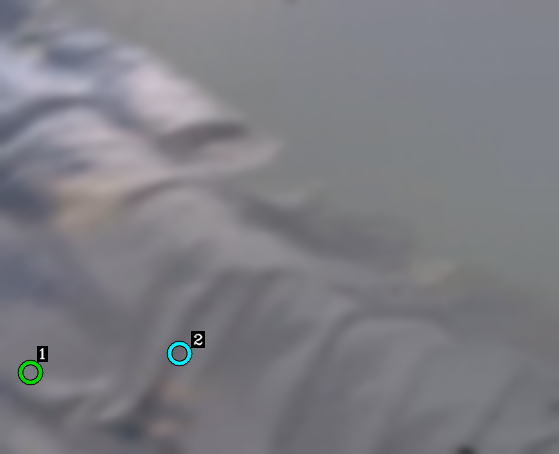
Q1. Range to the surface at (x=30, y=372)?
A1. 599 millimetres

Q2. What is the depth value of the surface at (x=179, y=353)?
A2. 691 millimetres

